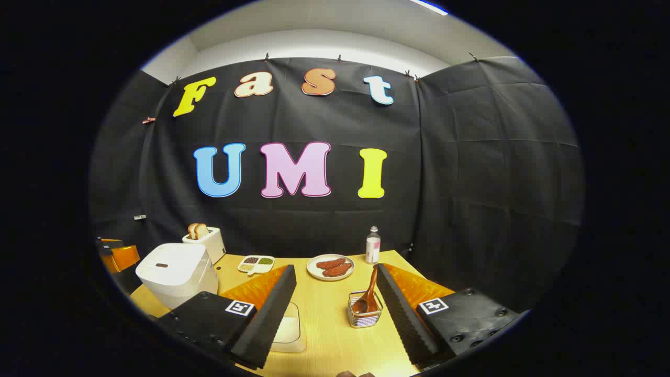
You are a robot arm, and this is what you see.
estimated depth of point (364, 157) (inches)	36
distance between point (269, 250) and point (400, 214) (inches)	32
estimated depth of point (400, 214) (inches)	40
